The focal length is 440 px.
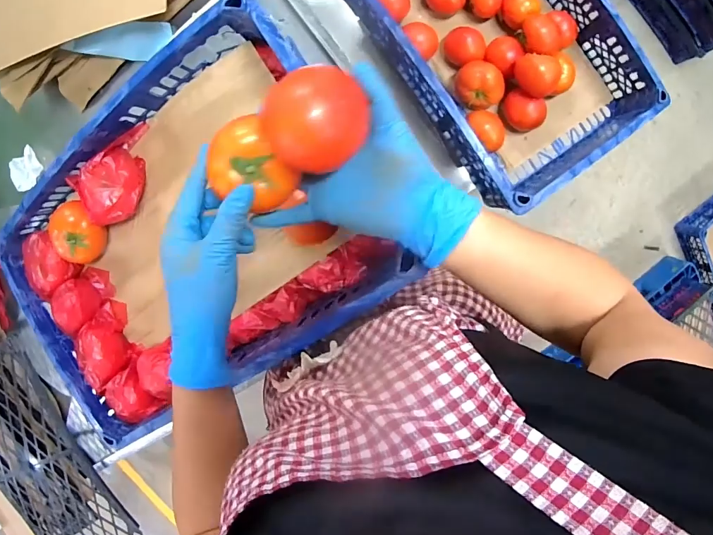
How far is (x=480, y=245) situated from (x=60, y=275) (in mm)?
530

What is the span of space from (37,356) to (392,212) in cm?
80.1

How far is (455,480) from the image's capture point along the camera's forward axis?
0.599 feet

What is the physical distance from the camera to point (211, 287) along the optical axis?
0.29 metres

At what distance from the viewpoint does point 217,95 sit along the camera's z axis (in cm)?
45.9

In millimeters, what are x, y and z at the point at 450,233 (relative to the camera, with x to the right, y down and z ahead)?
(70, -25, 319)

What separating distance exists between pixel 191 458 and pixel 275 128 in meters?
0.26

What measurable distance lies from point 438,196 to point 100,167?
0.39 metres

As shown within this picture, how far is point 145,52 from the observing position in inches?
20.95

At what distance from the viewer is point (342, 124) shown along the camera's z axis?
273 millimetres

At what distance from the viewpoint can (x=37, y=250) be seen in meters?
0.47

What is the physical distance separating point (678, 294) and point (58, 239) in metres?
1.54

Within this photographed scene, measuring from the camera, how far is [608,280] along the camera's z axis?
307mm

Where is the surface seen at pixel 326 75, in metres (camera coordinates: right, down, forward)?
(-0.021, -0.122, 0.259)

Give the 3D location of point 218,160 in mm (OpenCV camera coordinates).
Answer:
(-103, -77, 304)

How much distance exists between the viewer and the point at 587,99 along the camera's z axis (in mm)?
665

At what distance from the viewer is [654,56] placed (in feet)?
3.84
